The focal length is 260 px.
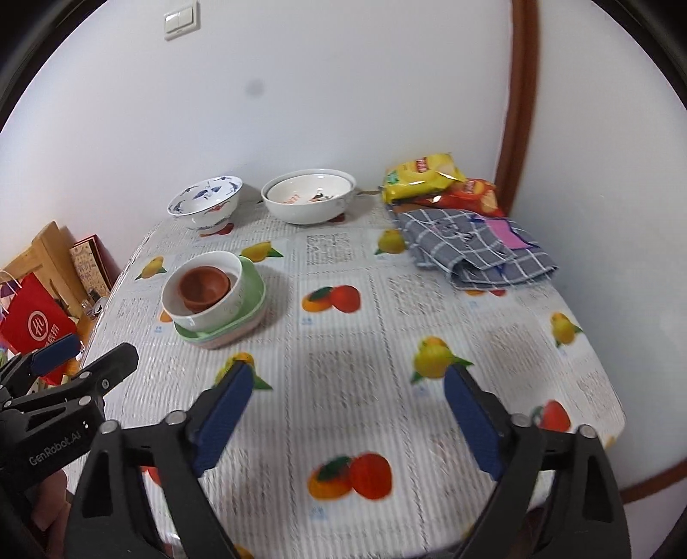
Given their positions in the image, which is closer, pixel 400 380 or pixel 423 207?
pixel 400 380

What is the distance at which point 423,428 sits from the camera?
9.90 inches

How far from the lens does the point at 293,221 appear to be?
49.1 centimetres

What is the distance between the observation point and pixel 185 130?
17.98 inches

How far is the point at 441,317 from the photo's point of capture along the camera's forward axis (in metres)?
0.358

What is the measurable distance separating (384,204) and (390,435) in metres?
0.490

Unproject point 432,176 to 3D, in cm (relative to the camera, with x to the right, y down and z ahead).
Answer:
(17.4, -24.3, 49.7)

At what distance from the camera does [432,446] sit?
0.237 metres

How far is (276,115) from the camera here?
1.591 ft

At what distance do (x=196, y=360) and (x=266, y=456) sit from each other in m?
0.163

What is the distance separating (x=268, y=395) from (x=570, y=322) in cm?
47.9

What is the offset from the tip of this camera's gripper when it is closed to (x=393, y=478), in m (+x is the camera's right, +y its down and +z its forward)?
(0.042, 0.147, 0.086)

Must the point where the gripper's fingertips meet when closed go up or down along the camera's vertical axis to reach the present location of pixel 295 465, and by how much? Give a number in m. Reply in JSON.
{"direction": "down", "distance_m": 0.138}

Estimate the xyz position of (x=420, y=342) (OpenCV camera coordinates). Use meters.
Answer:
(0.092, 0.064, 0.329)

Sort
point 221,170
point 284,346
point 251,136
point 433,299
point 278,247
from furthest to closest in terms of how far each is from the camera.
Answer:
point 221,170 > point 251,136 > point 278,247 > point 433,299 > point 284,346

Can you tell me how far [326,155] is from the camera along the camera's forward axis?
1.876 ft

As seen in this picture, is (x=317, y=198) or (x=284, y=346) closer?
(x=284, y=346)

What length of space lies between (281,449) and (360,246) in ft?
1.149

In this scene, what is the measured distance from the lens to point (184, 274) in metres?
0.311

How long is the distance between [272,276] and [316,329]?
13.1 cm

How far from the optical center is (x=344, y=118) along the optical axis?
0.513m

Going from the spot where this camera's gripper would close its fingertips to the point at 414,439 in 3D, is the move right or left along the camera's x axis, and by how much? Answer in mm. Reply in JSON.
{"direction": "right", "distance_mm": 68}

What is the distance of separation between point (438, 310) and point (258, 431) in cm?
28.4

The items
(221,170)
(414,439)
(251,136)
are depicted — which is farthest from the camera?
(221,170)

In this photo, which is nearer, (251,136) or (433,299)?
(433,299)

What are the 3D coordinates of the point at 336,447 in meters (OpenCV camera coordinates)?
(-0.013, 0.158, 0.239)

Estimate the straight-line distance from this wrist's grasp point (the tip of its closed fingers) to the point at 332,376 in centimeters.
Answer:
18.0
